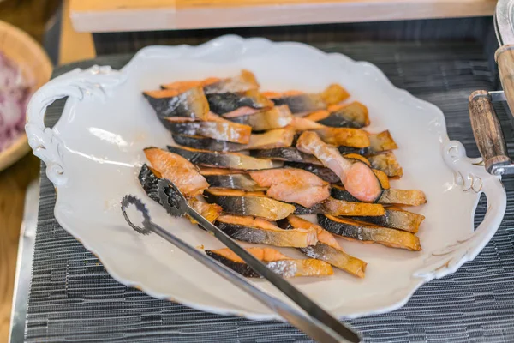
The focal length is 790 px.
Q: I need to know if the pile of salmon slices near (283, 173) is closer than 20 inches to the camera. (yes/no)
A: no
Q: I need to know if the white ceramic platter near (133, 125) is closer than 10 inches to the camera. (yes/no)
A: no
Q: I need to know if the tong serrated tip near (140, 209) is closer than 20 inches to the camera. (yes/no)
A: no
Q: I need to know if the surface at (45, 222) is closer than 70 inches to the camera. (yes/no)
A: yes
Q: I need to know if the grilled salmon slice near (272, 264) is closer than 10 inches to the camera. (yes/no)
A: no
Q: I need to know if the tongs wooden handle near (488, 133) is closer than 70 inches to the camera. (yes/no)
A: yes
